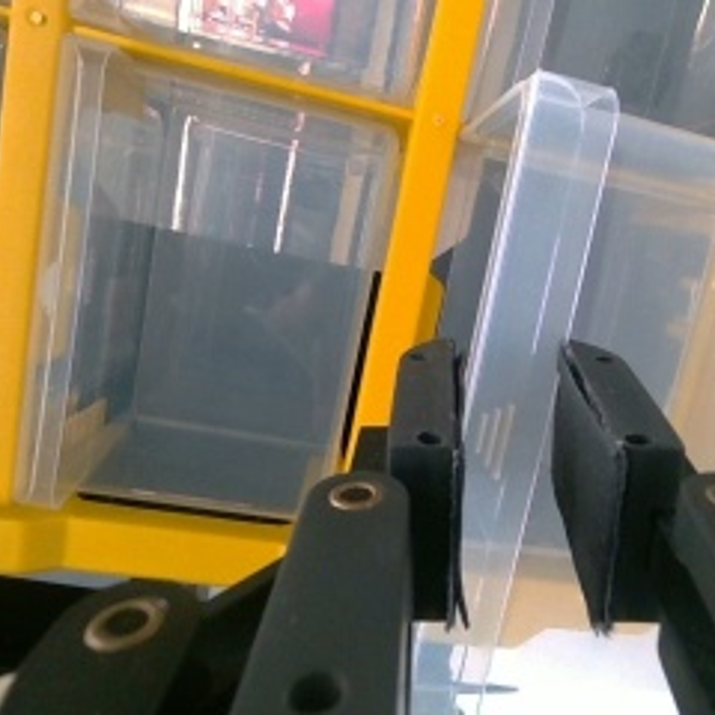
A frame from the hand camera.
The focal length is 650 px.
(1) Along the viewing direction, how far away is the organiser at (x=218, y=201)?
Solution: approximately 16.9 cm
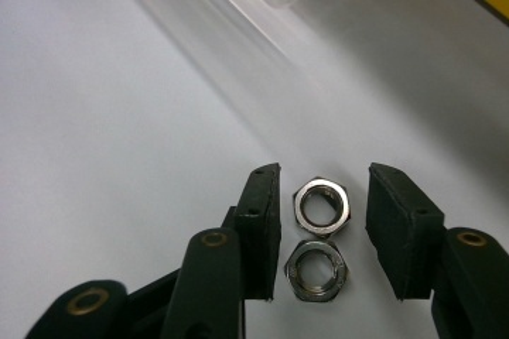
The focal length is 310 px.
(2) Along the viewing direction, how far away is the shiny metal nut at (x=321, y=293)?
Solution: approximately 11.0 cm
